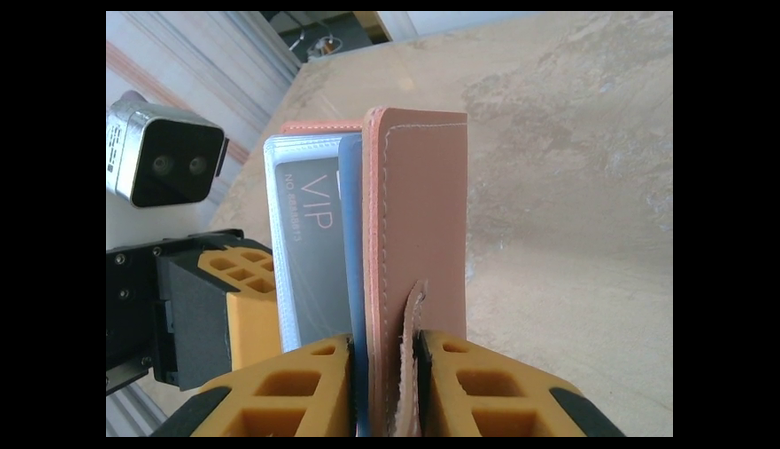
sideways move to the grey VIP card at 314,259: Left: 2 cm.
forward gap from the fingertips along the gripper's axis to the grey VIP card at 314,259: 2 cm.
